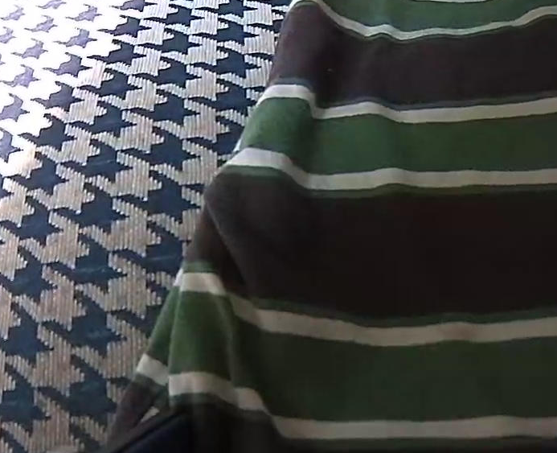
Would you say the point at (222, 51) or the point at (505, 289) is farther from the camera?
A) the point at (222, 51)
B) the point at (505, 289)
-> A
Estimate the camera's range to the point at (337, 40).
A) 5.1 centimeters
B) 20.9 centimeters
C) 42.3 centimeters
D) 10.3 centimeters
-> B
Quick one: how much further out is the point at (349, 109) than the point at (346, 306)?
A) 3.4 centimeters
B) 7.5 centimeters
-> A
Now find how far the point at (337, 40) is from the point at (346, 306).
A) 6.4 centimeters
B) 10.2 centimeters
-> B
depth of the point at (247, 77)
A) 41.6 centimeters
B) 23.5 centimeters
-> B
